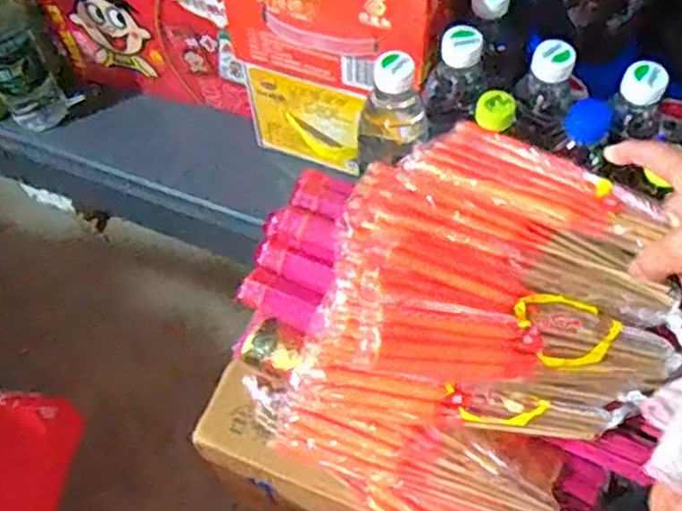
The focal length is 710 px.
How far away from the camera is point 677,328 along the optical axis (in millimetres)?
518

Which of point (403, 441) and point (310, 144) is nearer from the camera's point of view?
point (403, 441)

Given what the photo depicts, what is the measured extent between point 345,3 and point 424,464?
39.2 centimetres

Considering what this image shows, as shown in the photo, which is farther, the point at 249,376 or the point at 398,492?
the point at 249,376

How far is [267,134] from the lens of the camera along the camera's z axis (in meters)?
0.80

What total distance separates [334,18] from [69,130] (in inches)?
17.39

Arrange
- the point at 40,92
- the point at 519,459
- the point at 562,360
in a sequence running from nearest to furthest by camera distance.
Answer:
the point at 562,360 → the point at 519,459 → the point at 40,92

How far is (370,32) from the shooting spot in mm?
625

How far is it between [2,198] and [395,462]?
0.82 meters

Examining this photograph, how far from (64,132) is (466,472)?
25.63 inches

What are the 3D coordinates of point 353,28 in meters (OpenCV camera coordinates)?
(0.012, -0.198, 0.628)

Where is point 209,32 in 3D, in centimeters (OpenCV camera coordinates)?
(-14.0, -23.7, 76.8)

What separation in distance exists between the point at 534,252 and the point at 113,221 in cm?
72.6

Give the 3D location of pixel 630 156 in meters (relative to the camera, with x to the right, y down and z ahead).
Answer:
(0.182, -0.062, 0.441)

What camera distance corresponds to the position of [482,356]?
19.85 inches

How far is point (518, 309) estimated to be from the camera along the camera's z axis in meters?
0.52

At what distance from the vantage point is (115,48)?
85.1 cm

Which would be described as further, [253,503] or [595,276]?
[253,503]

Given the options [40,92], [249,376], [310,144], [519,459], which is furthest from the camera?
[40,92]

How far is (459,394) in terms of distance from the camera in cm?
54.5

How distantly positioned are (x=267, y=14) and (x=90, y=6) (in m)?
0.27

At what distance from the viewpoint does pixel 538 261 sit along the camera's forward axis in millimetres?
537

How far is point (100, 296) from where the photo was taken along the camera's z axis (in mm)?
1095
